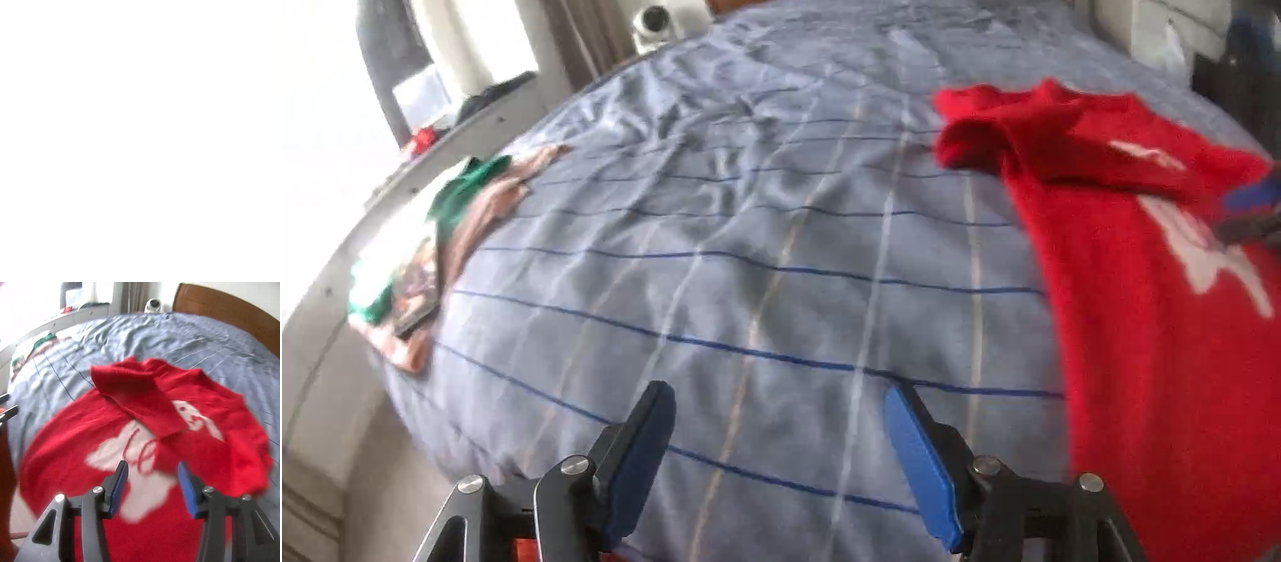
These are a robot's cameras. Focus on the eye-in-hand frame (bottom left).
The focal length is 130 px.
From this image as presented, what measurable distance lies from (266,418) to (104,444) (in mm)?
416

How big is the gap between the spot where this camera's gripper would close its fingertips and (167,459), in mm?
55

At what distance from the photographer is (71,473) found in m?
0.156

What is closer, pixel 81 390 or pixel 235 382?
pixel 81 390

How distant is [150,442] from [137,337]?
0.468 meters

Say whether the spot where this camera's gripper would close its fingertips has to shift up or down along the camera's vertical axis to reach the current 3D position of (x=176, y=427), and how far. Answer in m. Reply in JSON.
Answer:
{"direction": "up", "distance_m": 0.036}

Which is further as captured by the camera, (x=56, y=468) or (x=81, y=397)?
(x=81, y=397)

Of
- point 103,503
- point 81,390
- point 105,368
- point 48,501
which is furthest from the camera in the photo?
point 81,390

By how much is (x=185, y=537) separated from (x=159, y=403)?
216 mm

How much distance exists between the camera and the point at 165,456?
0.177 m

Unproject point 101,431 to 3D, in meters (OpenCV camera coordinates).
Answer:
(-0.060, 0.014, 0.199)

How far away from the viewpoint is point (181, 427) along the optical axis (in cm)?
20.5

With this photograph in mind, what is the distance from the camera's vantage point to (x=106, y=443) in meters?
0.187

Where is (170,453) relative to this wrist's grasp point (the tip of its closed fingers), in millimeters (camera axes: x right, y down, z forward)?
(30, 1, 53)

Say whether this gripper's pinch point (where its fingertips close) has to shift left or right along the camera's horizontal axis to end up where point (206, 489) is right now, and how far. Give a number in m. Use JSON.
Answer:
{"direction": "right", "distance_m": 0.028}

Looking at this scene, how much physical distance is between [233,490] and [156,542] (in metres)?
0.134

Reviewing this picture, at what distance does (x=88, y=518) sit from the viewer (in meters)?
0.049

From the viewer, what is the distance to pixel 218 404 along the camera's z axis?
0.821 ft

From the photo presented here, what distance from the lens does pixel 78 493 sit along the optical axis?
0.143 metres

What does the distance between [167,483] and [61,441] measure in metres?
0.173

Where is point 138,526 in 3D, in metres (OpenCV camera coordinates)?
(-0.005, 0.124, 0.122)

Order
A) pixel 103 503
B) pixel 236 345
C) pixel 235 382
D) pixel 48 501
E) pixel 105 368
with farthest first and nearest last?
1. pixel 236 345
2. pixel 235 382
3. pixel 105 368
4. pixel 48 501
5. pixel 103 503

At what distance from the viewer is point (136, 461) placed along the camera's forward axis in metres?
0.173

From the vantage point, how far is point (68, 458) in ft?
0.552

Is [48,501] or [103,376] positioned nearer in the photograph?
[48,501]

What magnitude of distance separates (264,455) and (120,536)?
28.4 centimetres

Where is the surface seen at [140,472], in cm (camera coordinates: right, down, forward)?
(-0.1, 6.6, 16.5)
